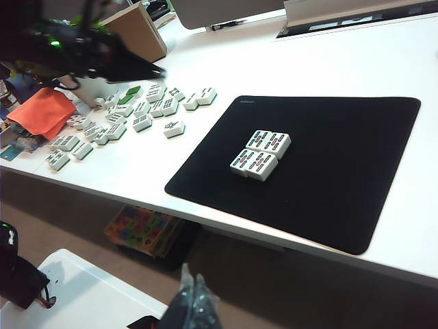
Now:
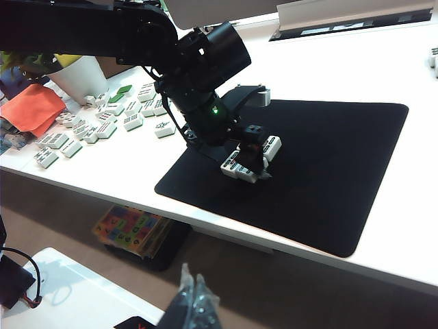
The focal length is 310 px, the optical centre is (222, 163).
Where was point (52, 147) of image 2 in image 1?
[63, 150]
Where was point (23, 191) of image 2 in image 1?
[36, 193]
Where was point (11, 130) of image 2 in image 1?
[23, 133]
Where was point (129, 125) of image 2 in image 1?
[139, 126]
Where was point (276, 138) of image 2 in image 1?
[286, 136]
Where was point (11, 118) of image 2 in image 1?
[23, 122]
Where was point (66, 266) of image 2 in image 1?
[79, 267]
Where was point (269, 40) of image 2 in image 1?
[277, 36]
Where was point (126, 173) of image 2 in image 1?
[136, 174]
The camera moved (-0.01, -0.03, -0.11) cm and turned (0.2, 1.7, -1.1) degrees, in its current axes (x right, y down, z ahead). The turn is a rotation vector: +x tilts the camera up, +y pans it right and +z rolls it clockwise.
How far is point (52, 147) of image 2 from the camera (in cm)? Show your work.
Match in image 1: (63, 150)
Lens distortion: small
Corrected for the turn = (63, 150) rotated by (-0.2, -1.7, 1.1) degrees = (52, 148)
Shift in y = 148 - 147 = 1 px, too small to triangulate
Depth ≈ 86.7 cm
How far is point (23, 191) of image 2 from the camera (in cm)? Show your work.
Match in image 1: (36, 193)
Lens distortion: small
Corrected for the turn = (36, 193) rotated by (-0.2, -1.7, 1.1) degrees = (23, 191)
Shift in x = 23 - 23 = 0 px, too small to triangulate
Depth ≈ 237.7 cm
